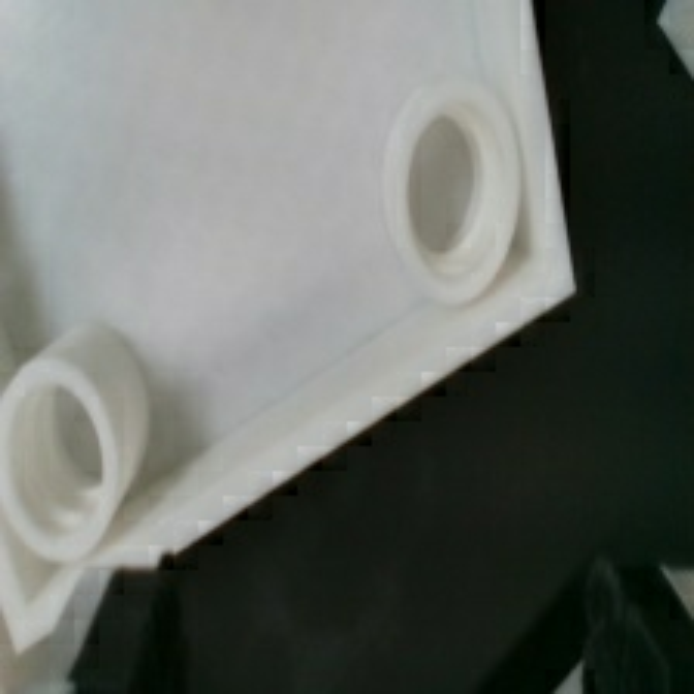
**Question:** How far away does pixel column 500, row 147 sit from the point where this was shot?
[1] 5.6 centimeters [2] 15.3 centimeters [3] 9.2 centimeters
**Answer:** [2] 15.3 centimeters

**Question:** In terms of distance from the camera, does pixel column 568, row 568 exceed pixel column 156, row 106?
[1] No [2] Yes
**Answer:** [2] Yes

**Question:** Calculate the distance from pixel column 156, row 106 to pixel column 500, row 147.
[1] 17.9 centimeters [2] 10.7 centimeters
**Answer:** [2] 10.7 centimeters

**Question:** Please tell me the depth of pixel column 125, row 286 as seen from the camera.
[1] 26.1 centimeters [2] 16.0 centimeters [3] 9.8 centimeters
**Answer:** [2] 16.0 centimeters

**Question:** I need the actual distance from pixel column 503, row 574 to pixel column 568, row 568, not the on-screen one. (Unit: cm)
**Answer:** 2.4 centimeters

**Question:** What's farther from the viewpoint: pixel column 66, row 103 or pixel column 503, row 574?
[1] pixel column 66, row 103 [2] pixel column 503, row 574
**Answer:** [2] pixel column 503, row 574

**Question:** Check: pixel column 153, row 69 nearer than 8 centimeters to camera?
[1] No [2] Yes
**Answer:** [1] No

